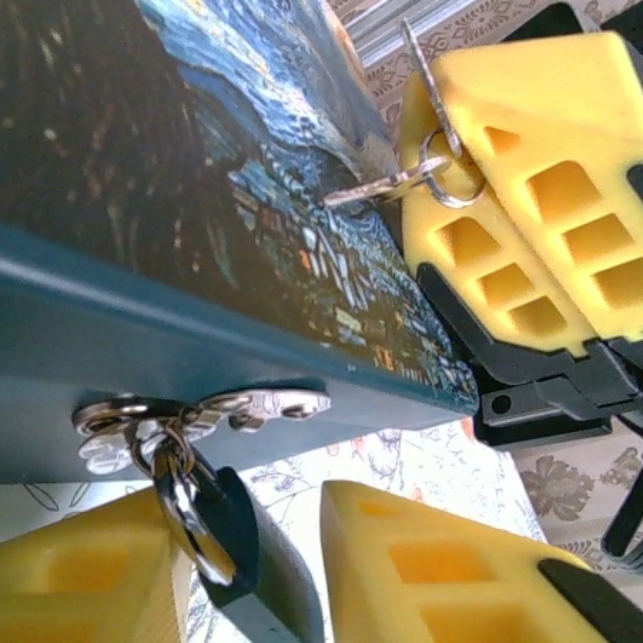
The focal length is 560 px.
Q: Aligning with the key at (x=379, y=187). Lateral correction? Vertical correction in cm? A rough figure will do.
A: In the wrist camera view, aligning the jaws with the key at (x=379, y=187) takes a move of 2 centimetres to the right and 5 centimetres up.
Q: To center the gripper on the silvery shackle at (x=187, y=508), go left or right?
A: Horizontally, the silvery shackle at (x=187, y=508) is offset from the gripper to the left.
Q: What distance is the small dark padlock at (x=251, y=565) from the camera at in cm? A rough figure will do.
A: Looking through the camera, the small dark padlock at (x=251, y=565) is about 8 centimetres away.
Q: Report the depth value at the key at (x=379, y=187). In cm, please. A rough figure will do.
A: The estimated depth of the key at (x=379, y=187) from the camera is 10 centimetres.
